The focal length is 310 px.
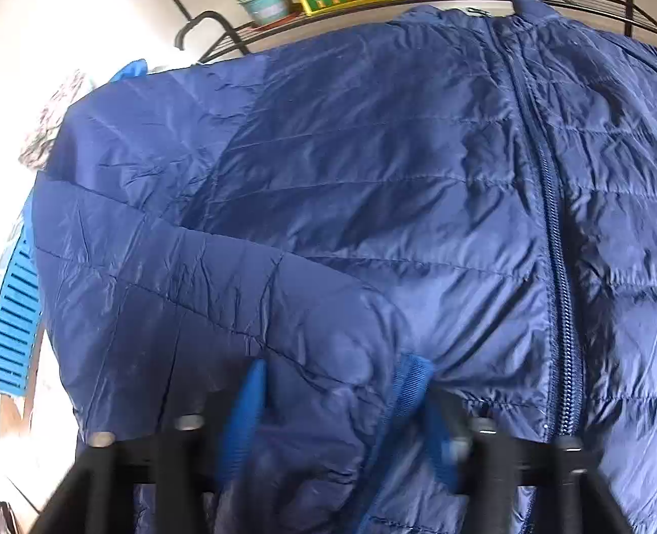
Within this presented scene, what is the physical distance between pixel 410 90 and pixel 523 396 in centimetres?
20.4

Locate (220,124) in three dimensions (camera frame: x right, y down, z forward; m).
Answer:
(-0.100, -0.134, 0.260)

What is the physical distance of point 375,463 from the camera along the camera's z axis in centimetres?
10.1

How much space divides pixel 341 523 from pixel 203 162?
10.50 inches

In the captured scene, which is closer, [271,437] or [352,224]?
[271,437]

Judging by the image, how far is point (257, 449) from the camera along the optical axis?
0.354 ft

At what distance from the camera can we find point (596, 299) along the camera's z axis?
0.10m

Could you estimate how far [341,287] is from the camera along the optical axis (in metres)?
0.14

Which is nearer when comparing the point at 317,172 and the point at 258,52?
the point at 317,172

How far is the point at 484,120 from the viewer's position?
15.9cm

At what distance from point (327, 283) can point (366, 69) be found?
0.662 feet

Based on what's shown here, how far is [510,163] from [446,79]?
0.10 metres

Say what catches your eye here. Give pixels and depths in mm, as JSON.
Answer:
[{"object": "blue-edged cuff", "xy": [409, 381], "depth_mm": 108}, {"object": "navy quilted jacket", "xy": [404, 173], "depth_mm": 161}]

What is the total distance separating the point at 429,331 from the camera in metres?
0.12

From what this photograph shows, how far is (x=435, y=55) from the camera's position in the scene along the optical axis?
0.21 m

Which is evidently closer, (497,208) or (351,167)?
(497,208)

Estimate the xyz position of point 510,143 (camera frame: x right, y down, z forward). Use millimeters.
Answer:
(102, -71, 146)

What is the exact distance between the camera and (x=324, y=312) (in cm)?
13.1
